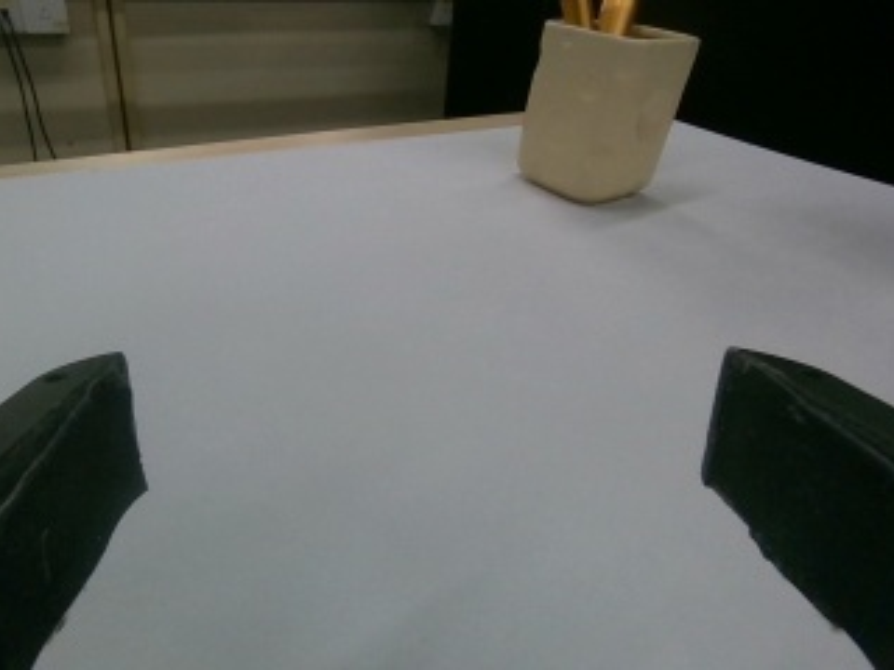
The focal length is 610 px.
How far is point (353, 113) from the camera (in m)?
1.71
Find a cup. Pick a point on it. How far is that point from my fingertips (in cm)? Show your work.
Where the fingertips would meet: pixel (412, 375), depth ≈ 11.4 cm
Cup: pixel (604, 110), depth ≈ 39.0 cm
Forward = object depth - fingertip depth = 39.0 - 11.4 = 27.6 cm
Right of the fingertips ≈ 14.8 cm
Down from the fingertips ≈ -15.3 cm
Distance = √(forward² + right² + down²) = √(27.6² + 14.8² + (-15.3)²) = 34.9 cm
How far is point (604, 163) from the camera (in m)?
0.41
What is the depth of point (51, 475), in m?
0.07
